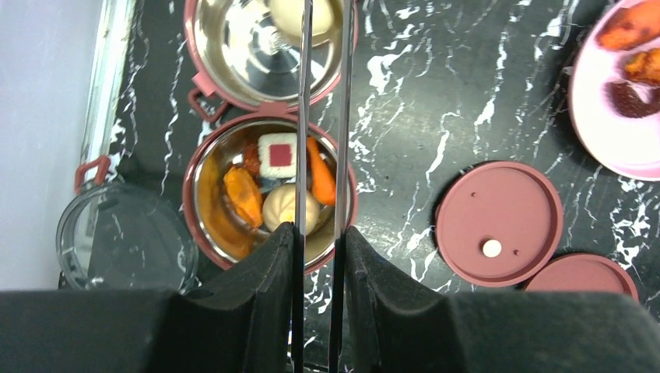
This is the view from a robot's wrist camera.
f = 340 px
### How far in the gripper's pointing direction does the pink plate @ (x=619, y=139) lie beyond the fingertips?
It's 7.7 inches.

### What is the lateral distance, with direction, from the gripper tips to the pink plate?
Approximately 12.9 inches right.

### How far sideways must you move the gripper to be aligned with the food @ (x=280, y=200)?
Roughly 1.6 inches left for the food @ (x=280, y=200).

